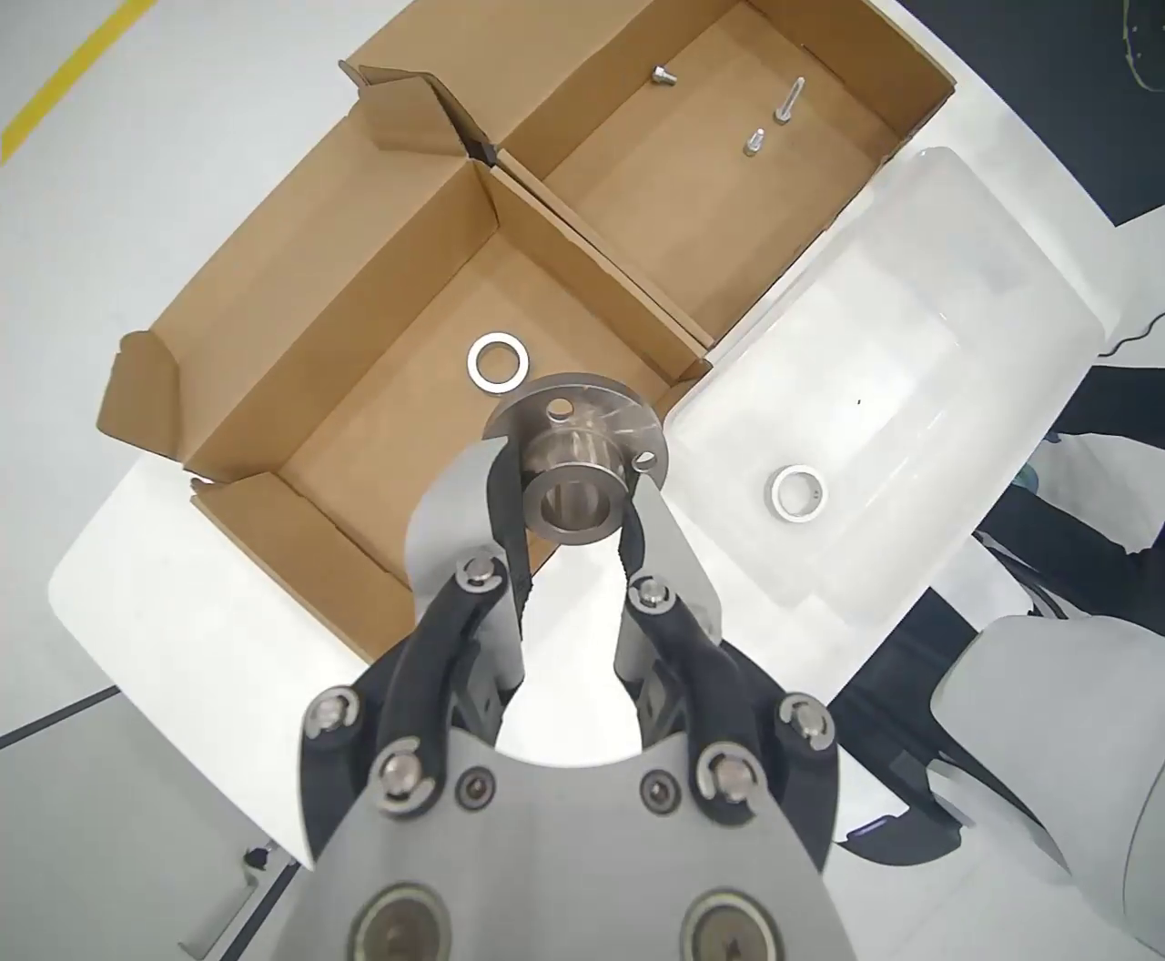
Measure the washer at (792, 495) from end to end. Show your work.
Physical size ≈ 5.4 cm
Opposite edges: (767, 504), (825, 484)
Apparent size = √((825 - 767)² + (504 - 484)²) = 61 px
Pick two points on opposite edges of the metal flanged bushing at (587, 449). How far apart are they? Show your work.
Physical size ≈ 4.4 cm
Opposite edges: (522, 481), (657, 416)
Apparent size = √((657 - 522)² + (481 - 416)²) = 150 px
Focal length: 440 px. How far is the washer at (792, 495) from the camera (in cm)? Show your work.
Depth = focal length × physical size / apparent size = 440 × 5.4 / 61 = 39.0 cm
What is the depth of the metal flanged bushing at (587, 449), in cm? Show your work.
Depth = focal length × physical size / apparent size = 440 × 4.4 / 150 = 12.9 cm
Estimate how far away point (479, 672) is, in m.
0.09
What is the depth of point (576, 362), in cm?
36.9
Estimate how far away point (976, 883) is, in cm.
101.2
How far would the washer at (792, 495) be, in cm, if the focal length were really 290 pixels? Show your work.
Depth = focal length × physical size / apparent size = 290 × 5.4 / 61 = 25.7 cm
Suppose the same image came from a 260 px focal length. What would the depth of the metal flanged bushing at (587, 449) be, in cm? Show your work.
Depth = focal length × physical size / apparent size = 260 × 4.4 / 150 = 7.6 cm
